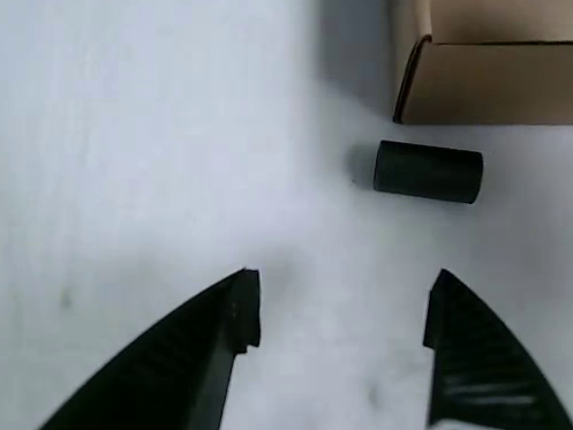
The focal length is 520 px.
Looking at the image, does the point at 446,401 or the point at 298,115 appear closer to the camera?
the point at 446,401

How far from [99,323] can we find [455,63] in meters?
0.14

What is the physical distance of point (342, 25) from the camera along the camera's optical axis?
0.21 metres

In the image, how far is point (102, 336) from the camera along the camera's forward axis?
17.6 cm

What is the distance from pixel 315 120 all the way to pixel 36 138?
0.357 ft

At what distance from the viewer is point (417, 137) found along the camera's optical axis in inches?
7.76

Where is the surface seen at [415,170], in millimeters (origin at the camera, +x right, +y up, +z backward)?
(44, 15, -178)

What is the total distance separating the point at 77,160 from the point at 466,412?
167 mm

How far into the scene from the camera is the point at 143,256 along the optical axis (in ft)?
0.61

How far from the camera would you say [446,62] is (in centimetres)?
16.2

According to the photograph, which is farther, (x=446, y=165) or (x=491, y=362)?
(x=446, y=165)

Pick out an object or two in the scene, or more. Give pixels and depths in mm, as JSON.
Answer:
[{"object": "sleeve", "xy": [428, 171], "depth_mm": 178}]

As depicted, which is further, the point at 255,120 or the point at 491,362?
the point at 255,120

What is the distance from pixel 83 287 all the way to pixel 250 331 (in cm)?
8.0

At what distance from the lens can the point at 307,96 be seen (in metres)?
0.20

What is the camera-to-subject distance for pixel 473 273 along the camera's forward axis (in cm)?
17.8

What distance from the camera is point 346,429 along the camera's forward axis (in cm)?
16.2

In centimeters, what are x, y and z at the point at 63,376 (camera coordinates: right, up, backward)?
(-7.3, -5.3, -17.2)
